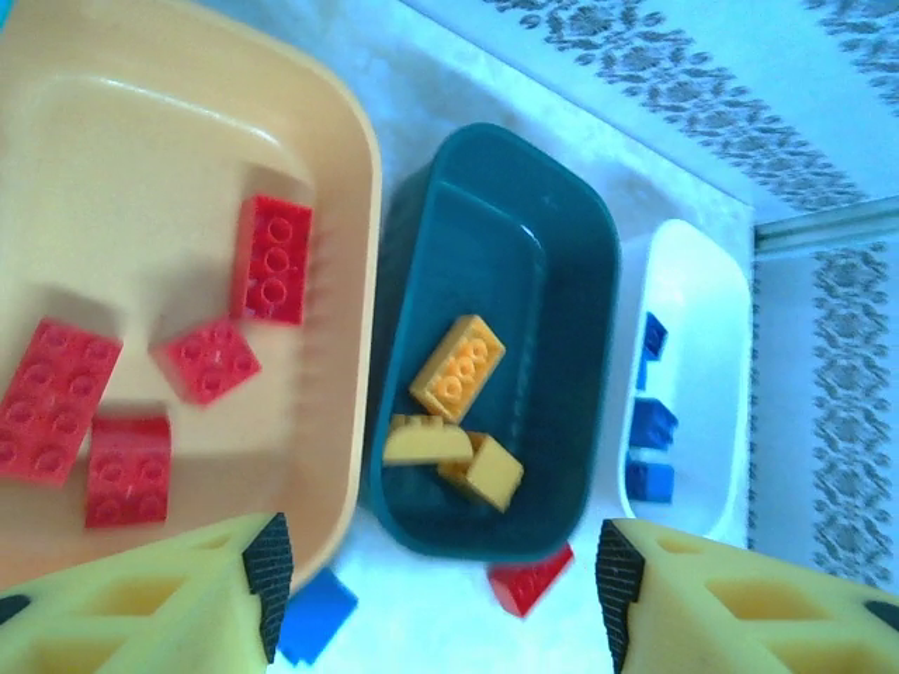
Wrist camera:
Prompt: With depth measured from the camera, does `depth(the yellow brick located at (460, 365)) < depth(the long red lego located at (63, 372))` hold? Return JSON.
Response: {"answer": "no"}

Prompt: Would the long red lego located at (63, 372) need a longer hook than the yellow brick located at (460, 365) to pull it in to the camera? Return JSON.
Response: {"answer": "no"}

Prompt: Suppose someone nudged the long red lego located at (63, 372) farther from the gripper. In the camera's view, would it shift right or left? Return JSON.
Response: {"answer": "left"}

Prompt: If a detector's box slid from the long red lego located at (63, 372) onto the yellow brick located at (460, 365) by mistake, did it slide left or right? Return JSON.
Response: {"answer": "right"}

